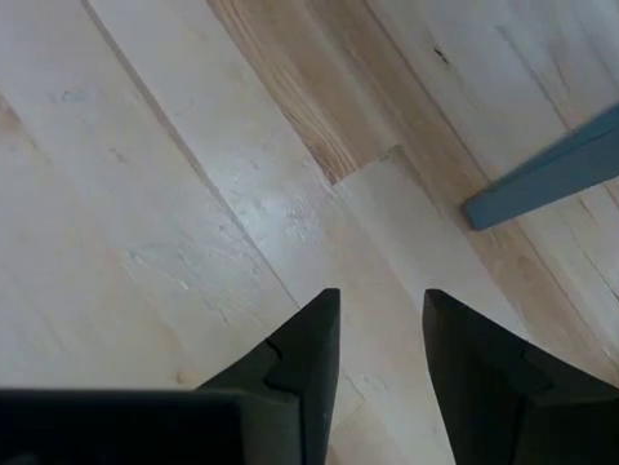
- What's the camera's distance to the spot at (463, 341)?
- ~7.6 cm
- Find which of the spot at (258, 354) and the spot at (177, 230) lies farther from the camera.
- the spot at (177, 230)
- please estimate depth for the spot at (373, 297)
- ~17.8 cm
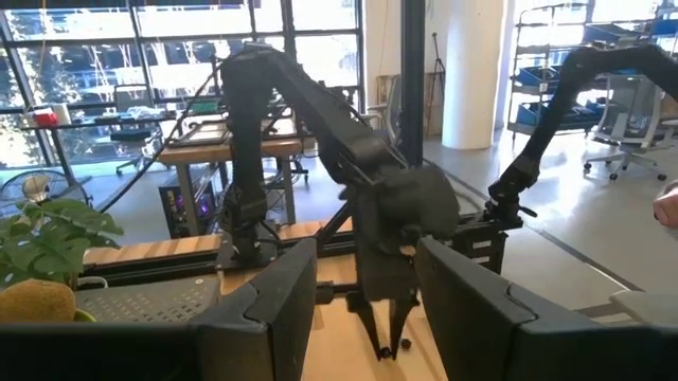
- What's the camera's distance to the spot at (69, 167)?
- ~362.9 cm
- Find which of the spot at (640, 232) and the spot at (481, 292) lies farther from the camera.
- the spot at (640, 232)
- please estimate depth for the spot at (155, 115)
- ~358.7 cm
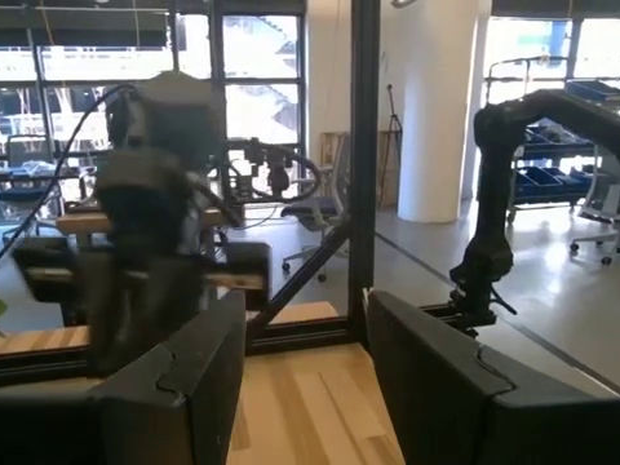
- What's the camera's distance to the spot at (413, 31)?
- ~431.6 cm
- Find which of the spot at (576, 296) and the spot at (403, 235) lies farther from the camera.
- the spot at (403, 235)
- please estimate depth for the spot at (125, 167)
- ~26.2 cm
